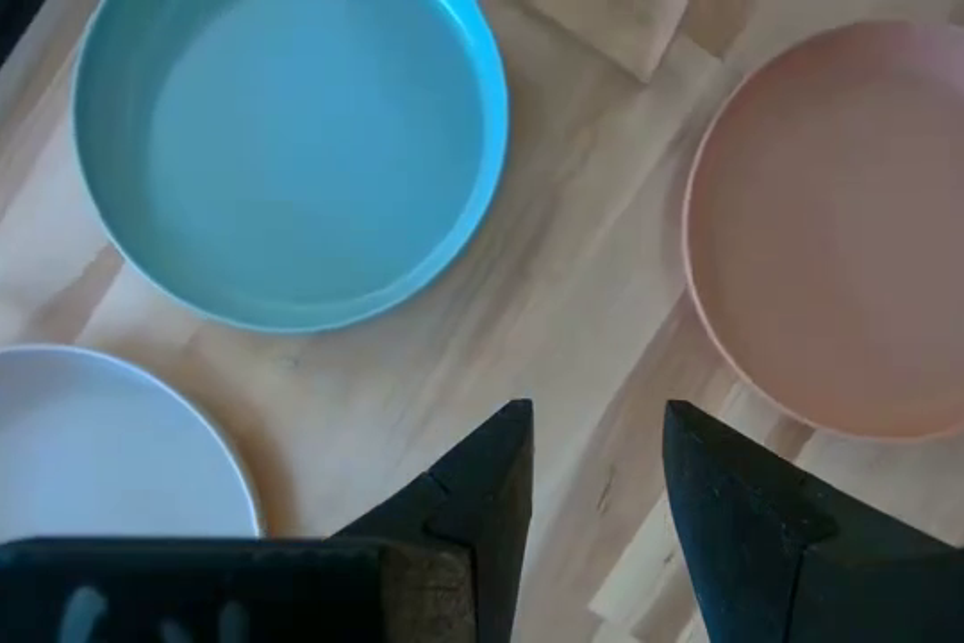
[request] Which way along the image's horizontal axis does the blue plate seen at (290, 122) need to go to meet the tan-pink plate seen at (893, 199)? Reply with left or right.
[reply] right
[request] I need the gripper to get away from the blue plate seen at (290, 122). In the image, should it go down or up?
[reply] down
